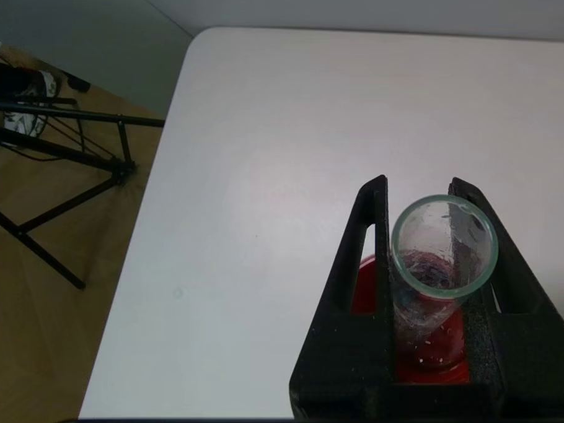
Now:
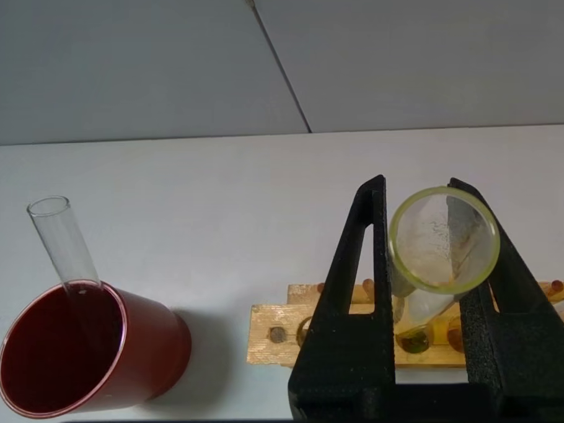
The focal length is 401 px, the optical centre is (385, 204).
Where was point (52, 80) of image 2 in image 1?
out of view
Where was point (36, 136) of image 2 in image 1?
[272, 18]
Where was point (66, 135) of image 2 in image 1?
[306, 20]
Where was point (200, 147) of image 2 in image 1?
[477, 50]
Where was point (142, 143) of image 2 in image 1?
[396, 38]
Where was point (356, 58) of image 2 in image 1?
out of view
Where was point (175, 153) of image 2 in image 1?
[442, 56]
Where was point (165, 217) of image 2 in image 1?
[434, 144]
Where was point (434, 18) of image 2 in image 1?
out of view
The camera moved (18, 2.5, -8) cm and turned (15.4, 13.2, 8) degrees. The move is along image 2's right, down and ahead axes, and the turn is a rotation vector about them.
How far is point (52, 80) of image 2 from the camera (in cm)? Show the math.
Match in image 1: out of view, so can't triangulate
Depth by eye ≈ 34.3 cm
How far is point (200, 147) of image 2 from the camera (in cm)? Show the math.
Match in image 1: (477, 50)
Lens distortion: small
With the camera's turn undone = (477, 50) rotated by (-15.4, -13.2, -8) degrees = (367, 163)
Parallax in x = 367 − 200 = 167 px
Pixels from centre = 367 − 385 = -18 px
Depth = (focal length × move right − pixels from centre × move ahead) ÷ parallax = (401 × 18 − (-18) × (-8)) ÷ 167 = (7218 − 144) ÷ 167 = 7074 ÷ 167 = 42.4 cm
